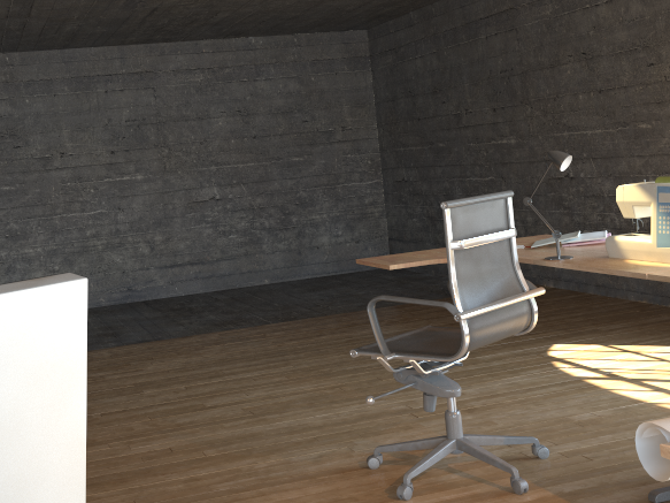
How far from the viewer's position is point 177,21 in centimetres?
877

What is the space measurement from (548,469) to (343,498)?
0.76 meters

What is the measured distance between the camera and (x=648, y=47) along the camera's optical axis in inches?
262

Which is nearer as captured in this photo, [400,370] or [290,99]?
[400,370]

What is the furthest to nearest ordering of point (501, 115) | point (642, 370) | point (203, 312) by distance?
point (203, 312), point (501, 115), point (642, 370)

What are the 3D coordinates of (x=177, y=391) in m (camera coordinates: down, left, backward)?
(0.76, 0.87, -5.62)

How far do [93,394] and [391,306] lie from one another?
9.31ft

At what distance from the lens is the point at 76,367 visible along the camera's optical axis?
97 centimetres

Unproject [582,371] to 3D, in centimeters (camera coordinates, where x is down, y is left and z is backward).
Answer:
(59, -124, -531)

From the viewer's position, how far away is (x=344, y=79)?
10867 millimetres

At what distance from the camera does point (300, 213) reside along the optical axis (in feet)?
35.4

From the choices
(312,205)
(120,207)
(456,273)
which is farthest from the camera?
(312,205)

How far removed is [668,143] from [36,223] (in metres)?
6.02

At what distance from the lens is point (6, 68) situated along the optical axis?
31.7ft

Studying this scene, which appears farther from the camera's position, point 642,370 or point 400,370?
point 642,370

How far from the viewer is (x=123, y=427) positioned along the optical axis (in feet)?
16.3

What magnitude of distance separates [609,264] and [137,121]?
726cm

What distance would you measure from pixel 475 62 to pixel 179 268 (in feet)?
12.1

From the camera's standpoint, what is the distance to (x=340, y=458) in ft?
13.7

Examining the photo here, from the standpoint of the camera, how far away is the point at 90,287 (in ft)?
33.0

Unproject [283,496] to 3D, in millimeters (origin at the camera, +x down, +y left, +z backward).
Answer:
(877, 191, -3780)

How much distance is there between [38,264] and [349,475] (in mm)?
6671

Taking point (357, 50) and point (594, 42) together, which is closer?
point (594, 42)
